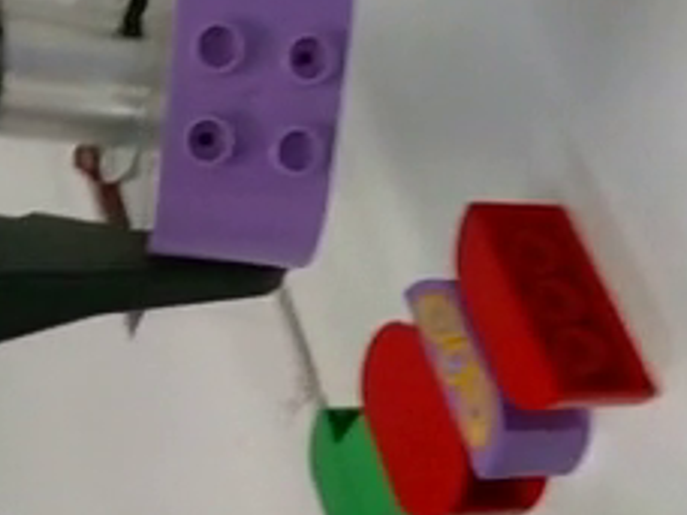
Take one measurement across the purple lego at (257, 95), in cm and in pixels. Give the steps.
Real size ≈ 3.1 cm
Endpoints: (169, 86), (340, 104)
Size in the image = √((340 − 169)² + (104 − 86)²) = 172 px
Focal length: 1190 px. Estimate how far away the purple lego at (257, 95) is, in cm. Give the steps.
Distance from the camera = focal length × real size ÷ size in the image = 1190 × 3.1 ÷ 172 = 21.4 cm
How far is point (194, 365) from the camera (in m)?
0.538
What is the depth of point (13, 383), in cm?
80.4
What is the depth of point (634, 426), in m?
0.308
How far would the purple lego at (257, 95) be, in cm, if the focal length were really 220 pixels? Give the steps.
Distance from the camera = focal length × real size ÷ size in the image = 220 × 3.1 ÷ 172 = 4.0 cm
